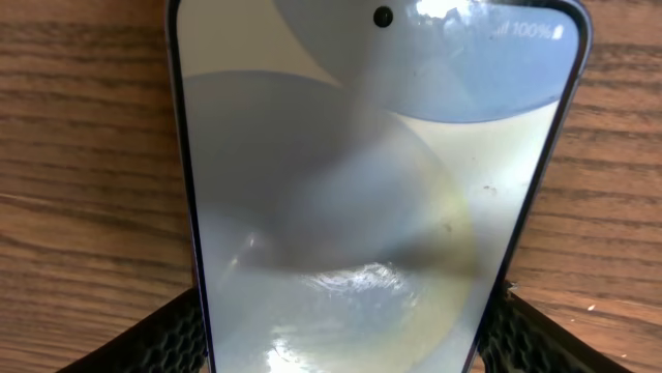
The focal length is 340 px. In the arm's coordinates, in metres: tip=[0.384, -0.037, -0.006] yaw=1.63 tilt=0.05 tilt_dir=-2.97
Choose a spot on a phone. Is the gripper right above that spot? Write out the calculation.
Phone: at (370, 109)
Spot straight below the gripper: (328, 306)
Error right in the picture ~ 0.007 m
Error up in the picture ~ 0.057 m
Picture right, in the arm's axes = (cos(yaw), sin(yaw)) = (cos(1.63), sin(1.63)) = (-0.059, 0.998)
Picture up, in the arm's axes = (-sin(yaw), cos(yaw)) = (-0.998, -0.059)
Move = error right * picture right + error up * picture up = 0.007 * (-0.059, 0.998) + 0.057 * (-0.998, -0.059) = (-0.057, 0.004) m
New position = tip + move = (0.384, -0.037) + (-0.057, 0.004) = (0.327, -0.033) m
Distance to move = sqrt((-0.057)**2 + 0.004**2) = 0.057 m
Lined up (within 0.02 m)? 0.057 >= 0.02, so no
